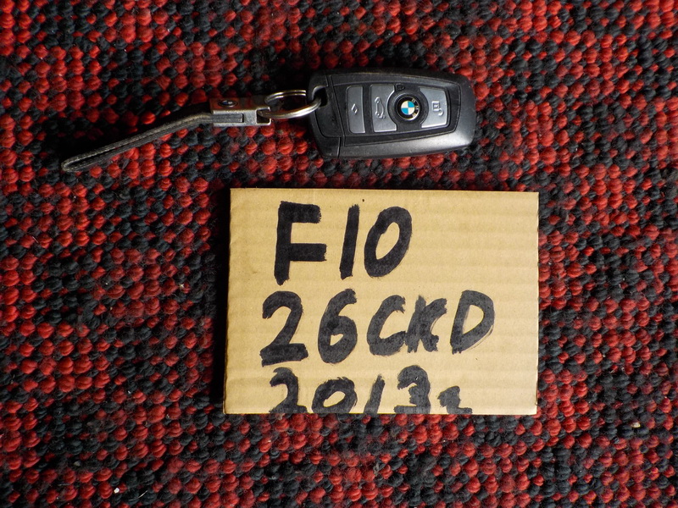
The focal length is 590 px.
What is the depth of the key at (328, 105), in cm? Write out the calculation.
Edge pixels: (70, 157), (472, 141)
Physical size ≈ 18.3 cm
Size in pixels = √((472 - 70)² + (157 - 141)²) = 402 px
Distance from the camera = focal length · physical size / size in pixels = 590 · 18.3 / 402 = 26.9 cm
